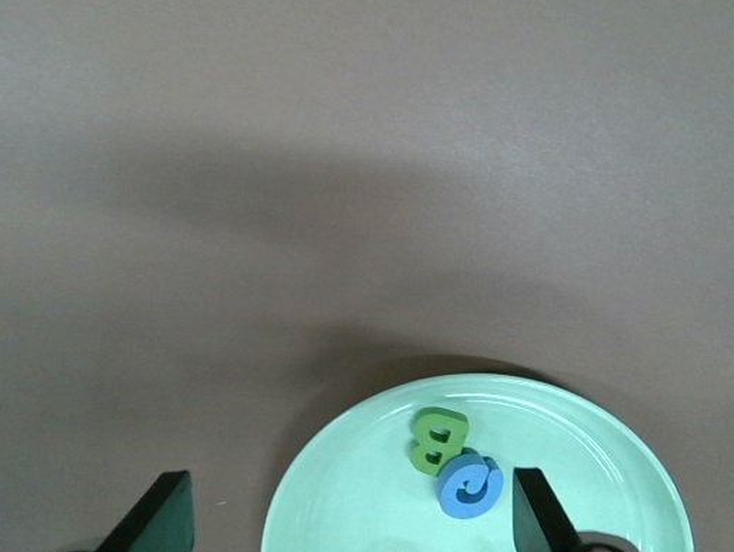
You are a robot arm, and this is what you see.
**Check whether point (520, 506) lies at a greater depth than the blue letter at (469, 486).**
No.

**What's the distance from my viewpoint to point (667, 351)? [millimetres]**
250

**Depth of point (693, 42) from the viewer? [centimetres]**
22.6

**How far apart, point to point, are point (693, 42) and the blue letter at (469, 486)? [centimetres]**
21.8

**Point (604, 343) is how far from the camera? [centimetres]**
25.2

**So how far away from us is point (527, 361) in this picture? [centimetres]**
25.7

